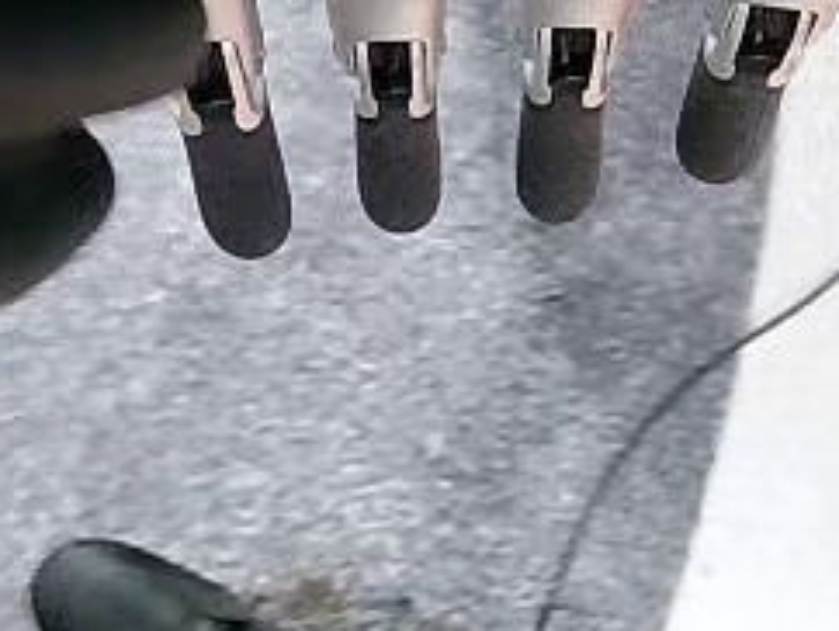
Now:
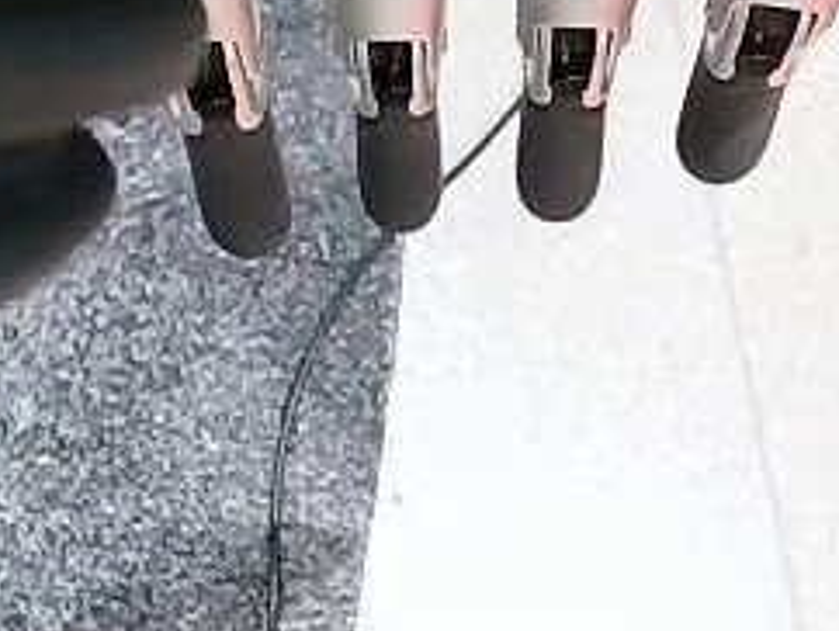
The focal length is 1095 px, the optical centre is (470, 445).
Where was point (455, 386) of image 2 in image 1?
[768, 484]
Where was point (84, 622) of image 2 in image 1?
[447, 618]
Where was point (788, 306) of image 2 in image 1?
out of view
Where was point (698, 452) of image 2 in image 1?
out of view
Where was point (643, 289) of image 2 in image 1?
out of view
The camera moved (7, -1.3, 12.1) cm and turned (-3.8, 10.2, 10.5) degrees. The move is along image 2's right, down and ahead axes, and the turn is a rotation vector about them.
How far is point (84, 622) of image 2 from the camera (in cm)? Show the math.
Match in image 1: (447, 618)
Lens distortion: small
Without the rotation = (447, 618) rotated by (3.8, -10.2, -10.5) degrees = (277, 566)
Disparity in x = 277 - 84 = 193 px
Pixels from centre = 277 - 470 = -193 px
Depth = (focal length * move right - pixels from centre * move ahead) / disparity = (1095 * 7 - (-193) * 12.1) / 193 = (7665 - (-2335.3)) / 193 = 10000.3 / 193 = 51.8 cm
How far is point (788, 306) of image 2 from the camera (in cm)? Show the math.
Match in image 1: out of view, so can't triangulate
Estimated depth: about 73.1 cm
